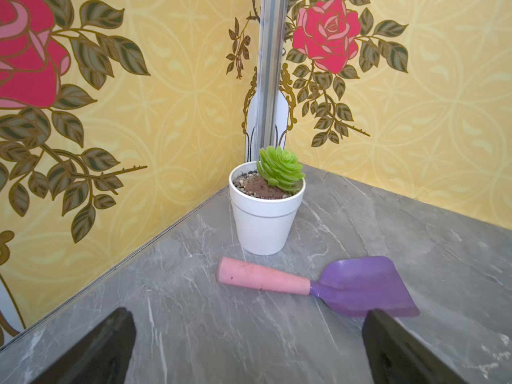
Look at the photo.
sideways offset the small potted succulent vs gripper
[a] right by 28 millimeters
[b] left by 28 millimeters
a
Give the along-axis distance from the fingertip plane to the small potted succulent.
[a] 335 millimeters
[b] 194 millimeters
b
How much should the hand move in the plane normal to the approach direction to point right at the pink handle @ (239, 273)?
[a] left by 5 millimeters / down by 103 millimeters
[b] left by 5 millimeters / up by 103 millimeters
a
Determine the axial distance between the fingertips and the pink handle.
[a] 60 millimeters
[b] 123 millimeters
b
